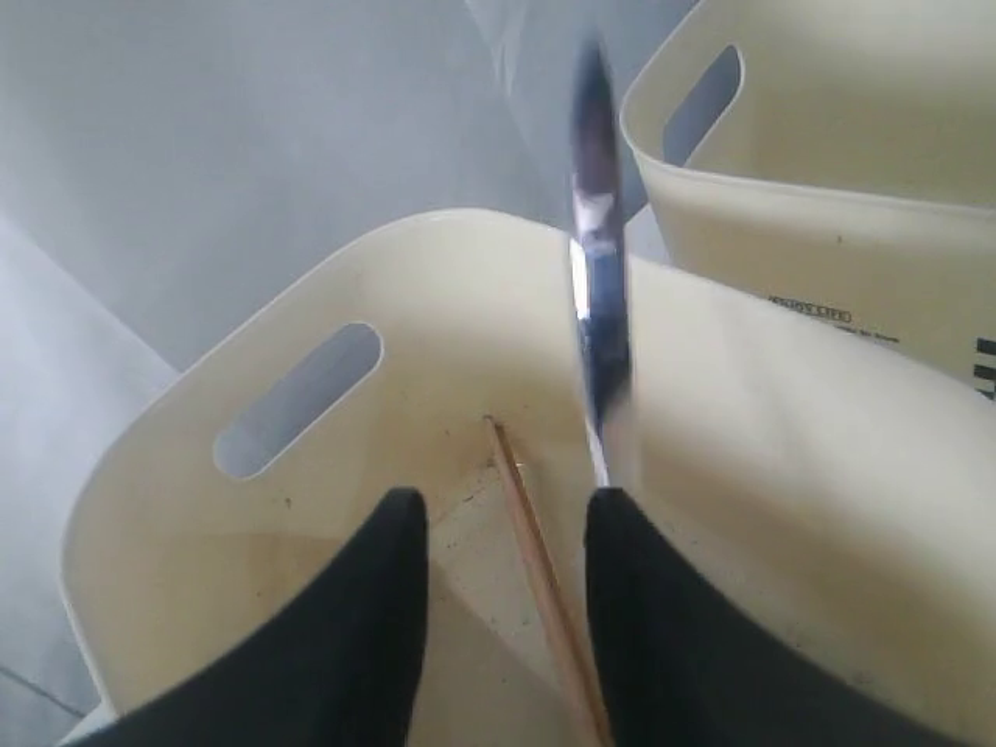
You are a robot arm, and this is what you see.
How far are the pincers' tips from the chopstick near (537, 576) in meters? 0.23 m
How far are the pincers' tips from the triangle bin near (187, 514) in meters? 0.19 m
